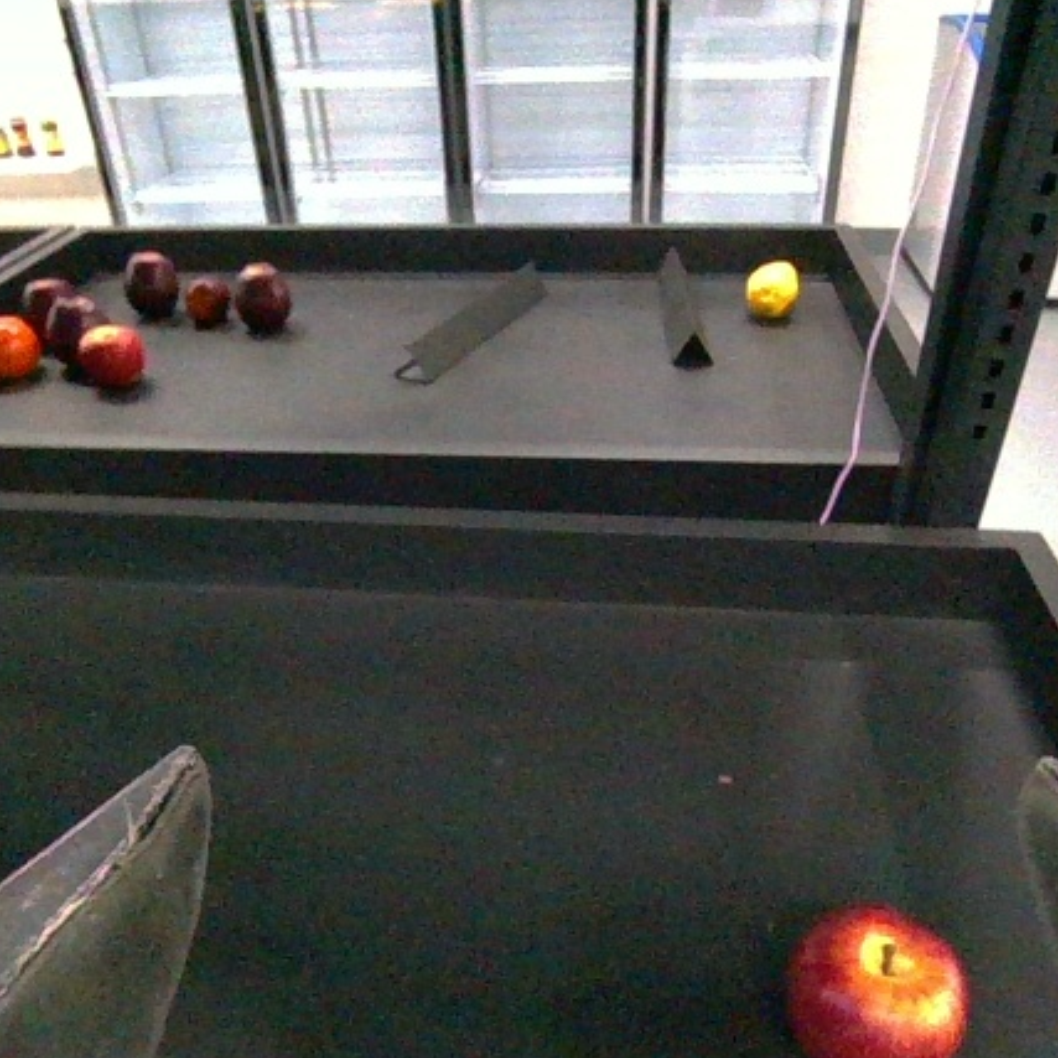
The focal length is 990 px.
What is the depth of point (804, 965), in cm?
46.9
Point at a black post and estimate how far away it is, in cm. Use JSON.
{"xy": [1004, 234], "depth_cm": 65.6}
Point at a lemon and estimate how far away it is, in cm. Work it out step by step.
Pixel: (774, 288)
Endpoints: (771, 261), (771, 323)
Span in pixels = 323 − 261 = 62 px
Actual span ≈ 8.4 cm
Depth = focal length × actual span / span in pixels = 990 × 8.4 / 62 = 134.1 cm
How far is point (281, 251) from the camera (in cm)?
156.9
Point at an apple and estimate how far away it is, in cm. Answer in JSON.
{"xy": [878, 1002], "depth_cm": 44.2}
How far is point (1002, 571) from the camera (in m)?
0.763
